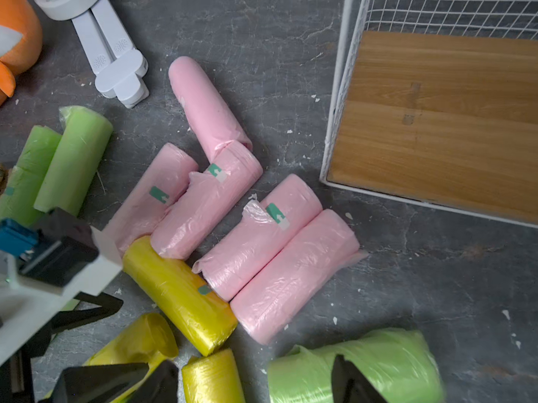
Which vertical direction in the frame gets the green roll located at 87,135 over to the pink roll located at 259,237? down
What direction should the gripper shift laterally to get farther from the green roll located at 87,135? right
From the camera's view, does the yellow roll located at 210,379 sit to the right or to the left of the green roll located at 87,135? right
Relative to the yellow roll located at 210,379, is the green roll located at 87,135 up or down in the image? up
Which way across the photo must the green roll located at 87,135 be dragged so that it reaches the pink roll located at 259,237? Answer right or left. right
